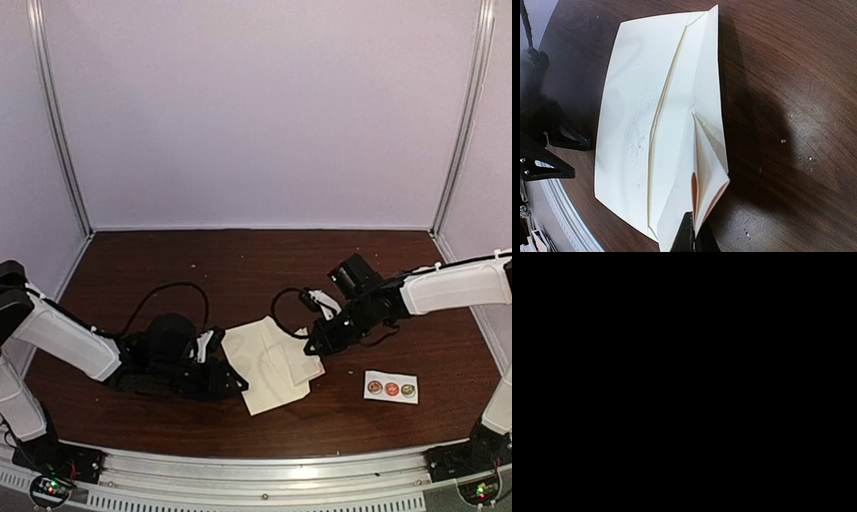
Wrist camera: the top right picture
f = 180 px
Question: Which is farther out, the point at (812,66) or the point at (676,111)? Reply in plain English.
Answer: Given the point at (812,66) and the point at (676,111), the farther one from the lens is the point at (676,111).

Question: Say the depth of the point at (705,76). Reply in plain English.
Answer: From the lens, the point at (705,76) is about 12.9 centimeters away.

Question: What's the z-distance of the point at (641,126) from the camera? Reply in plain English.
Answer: The point at (641,126) appears at a camera distance of 15.6 centimeters.

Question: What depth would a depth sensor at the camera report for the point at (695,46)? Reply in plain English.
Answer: Along the camera's viewing axis, the point at (695,46) is 13.3 centimeters out.

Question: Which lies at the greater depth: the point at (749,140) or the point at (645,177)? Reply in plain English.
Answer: Comparing how far the point at (749,140) and the point at (645,177) are from the camera, the farther is the point at (645,177).

